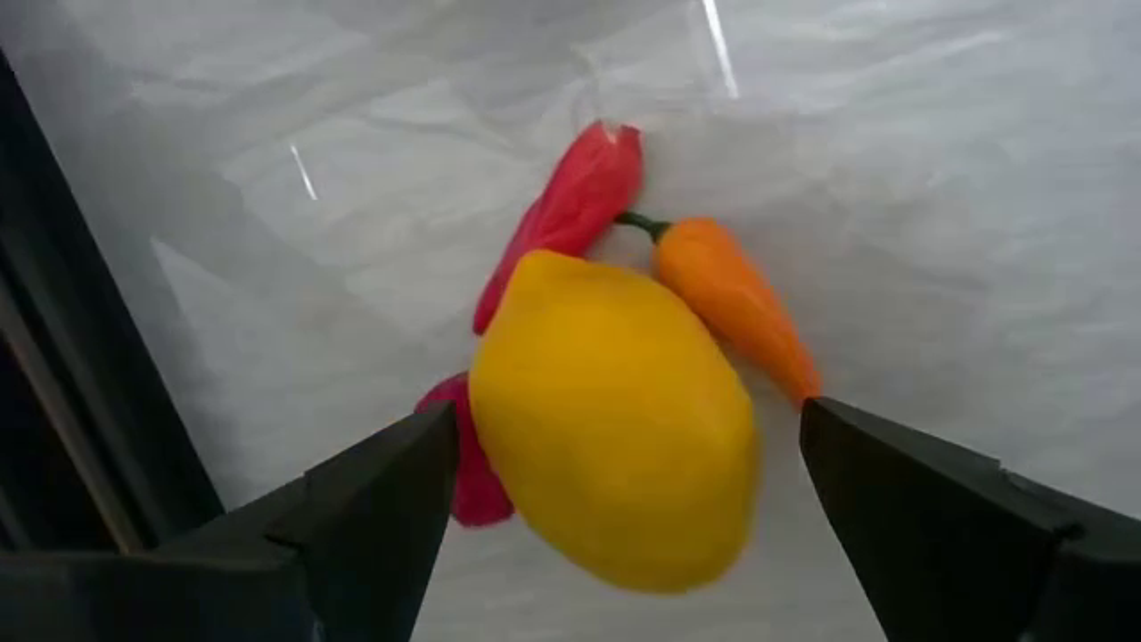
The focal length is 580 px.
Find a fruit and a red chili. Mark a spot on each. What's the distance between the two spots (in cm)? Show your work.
Fruit: at (610, 419), depth ≈ 8.7 cm
Red chili: at (567, 213), depth ≈ 11.5 cm
Difference across the image ≈ 3.7 cm
Depth difference = 11.5 − 8.7 = 2.8 cm
Distance = √(difference across the image² + depth difference²) = √(3.7² + 2.8²) = 4.6 cm
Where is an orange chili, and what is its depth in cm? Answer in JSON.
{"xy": [740, 309], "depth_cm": 11.1}
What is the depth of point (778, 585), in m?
0.143
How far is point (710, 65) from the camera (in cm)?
11.4
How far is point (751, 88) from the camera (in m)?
0.114
